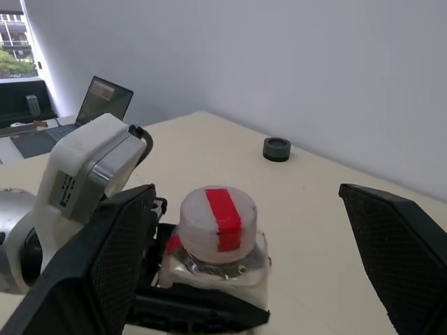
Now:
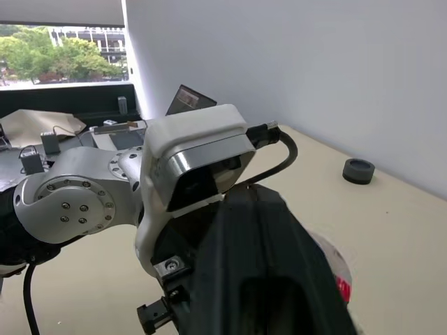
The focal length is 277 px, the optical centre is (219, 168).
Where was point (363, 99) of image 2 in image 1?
[275, 80]
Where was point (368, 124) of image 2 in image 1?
[281, 104]
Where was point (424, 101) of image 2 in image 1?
[325, 79]
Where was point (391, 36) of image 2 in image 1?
[292, 19]
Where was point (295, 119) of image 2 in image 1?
[216, 105]
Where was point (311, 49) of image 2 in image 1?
[224, 34]
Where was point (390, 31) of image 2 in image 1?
[291, 14]
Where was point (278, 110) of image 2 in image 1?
[199, 97]
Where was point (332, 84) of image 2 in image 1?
[247, 67]
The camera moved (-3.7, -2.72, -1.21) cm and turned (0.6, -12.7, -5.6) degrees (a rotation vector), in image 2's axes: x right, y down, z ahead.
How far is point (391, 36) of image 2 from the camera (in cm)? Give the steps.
In image 1: (292, 19)
Lens distortion: small
With the camera's turn undone = (292, 19) rotated by (-0.6, 12.7, 5.6) degrees = (378, 20)
Shift in y = 20 - 36 = -16 px
Pixels from centre = 20 - 168 = -148 px
Depth = (focal length · move down - pixels from centre · move ahead) / shift = (277 · (-2.72) - (-148) · (-1.21)) / (-16) = (-753.44 - 179.08) / (-16) = -932.52 / (-16) = 58.3 cm
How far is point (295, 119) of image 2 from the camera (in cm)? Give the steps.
In image 1: (216, 105)
Lens distortion: small
With the camera's turn undone = (216, 105) rotated by (-0.6, 12.7, 5.6) degrees = (284, 110)
Shift in x = 284 - 295 = -11 px
Pixels from centre = 284 - 219 = 65 px
Depth = (focal length · move right - pixels from centre · move ahead) / shift = (277 · (-3.7) - 65 · (-1.21)) / (-11) = (-1024.9 - (-78.65)) / (-11) = -946.25 / (-11) = 86.0 cm
